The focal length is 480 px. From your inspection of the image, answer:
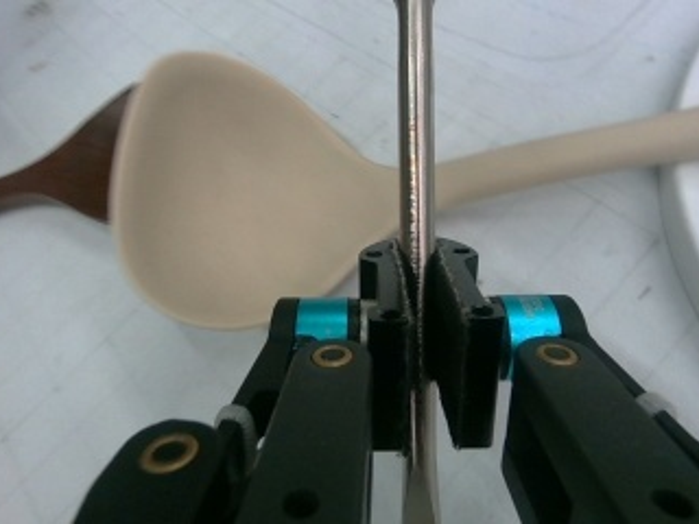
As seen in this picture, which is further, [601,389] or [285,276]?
[285,276]

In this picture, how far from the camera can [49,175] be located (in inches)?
7.85

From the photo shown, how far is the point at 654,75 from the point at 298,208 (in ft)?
0.414

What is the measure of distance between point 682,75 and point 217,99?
14.9 centimetres

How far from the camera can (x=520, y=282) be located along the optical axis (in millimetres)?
138

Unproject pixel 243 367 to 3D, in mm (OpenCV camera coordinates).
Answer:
(-34, 34, 154)

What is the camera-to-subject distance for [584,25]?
169mm

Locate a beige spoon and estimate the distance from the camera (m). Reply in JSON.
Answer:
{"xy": [230, 186], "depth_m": 0.153}

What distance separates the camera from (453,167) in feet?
0.461

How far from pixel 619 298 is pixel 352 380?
9.9 centimetres

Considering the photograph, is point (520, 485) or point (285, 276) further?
point (285, 276)

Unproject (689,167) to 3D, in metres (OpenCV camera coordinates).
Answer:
(0.093, -0.026, 0.125)

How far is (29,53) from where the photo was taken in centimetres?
27.4

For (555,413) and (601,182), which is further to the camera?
(601,182)

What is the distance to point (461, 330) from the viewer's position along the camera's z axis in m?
0.073

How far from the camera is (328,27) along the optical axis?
0.209m

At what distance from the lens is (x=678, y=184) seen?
0.125m

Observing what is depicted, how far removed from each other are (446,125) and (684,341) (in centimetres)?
10.0
